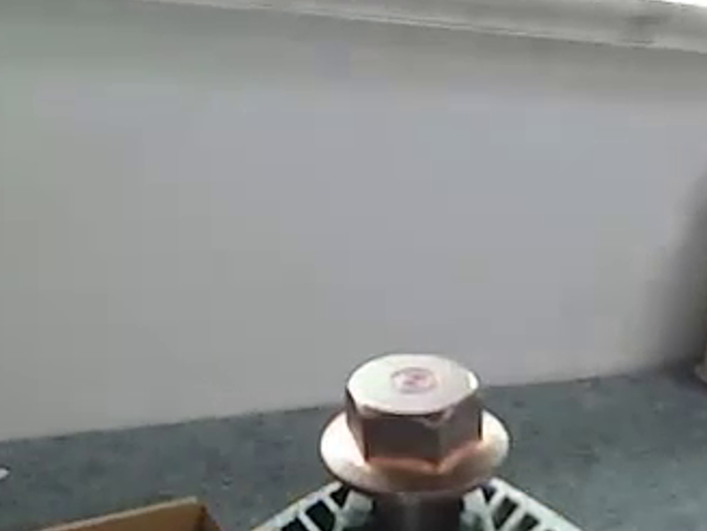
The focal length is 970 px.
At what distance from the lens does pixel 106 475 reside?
51.6 cm

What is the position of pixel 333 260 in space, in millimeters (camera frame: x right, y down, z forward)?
(-12, -3, 578)

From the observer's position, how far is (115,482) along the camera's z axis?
20.20 inches

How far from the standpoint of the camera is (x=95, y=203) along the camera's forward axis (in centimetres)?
51.0

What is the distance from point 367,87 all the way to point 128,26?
5.13 inches

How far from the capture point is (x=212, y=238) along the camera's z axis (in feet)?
1.779

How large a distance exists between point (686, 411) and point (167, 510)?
0.405 meters

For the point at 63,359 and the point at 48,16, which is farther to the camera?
the point at 63,359

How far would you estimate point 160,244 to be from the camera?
0.532 meters

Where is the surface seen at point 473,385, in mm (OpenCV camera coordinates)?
(15, 15, 119)

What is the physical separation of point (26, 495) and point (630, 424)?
37.9 cm

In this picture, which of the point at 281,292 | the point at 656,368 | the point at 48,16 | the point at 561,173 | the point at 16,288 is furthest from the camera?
the point at 656,368

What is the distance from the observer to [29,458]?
524 millimetres

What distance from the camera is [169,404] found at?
57.0 centimetres

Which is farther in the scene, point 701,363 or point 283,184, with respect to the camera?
point 701,363

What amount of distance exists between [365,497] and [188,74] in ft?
1.355

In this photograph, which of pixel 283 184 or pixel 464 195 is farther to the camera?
pixel 464 195

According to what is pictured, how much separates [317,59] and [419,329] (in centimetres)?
18.7

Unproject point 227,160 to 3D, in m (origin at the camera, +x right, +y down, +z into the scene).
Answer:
(-0.066, -0.055, 0.528)

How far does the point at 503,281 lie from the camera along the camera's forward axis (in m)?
0.635

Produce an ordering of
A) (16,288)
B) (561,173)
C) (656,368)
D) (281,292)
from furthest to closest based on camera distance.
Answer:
1. (656,368)
2. (561,173)
3. (281,292)
4. (16,288)

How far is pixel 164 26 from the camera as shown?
0.491 meters

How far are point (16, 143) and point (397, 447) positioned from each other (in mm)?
410
